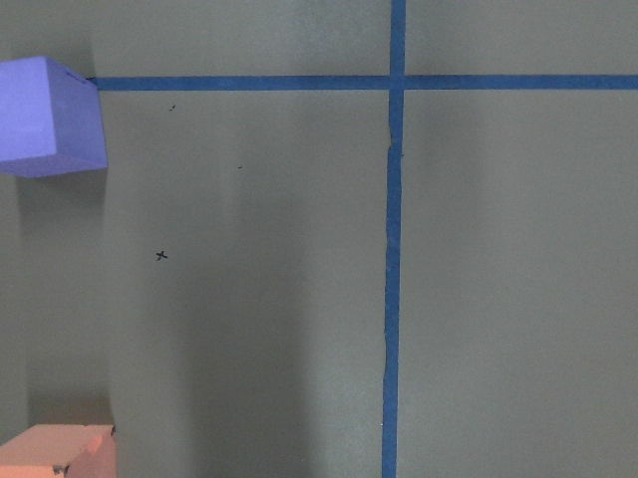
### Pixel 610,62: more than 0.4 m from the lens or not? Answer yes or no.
no

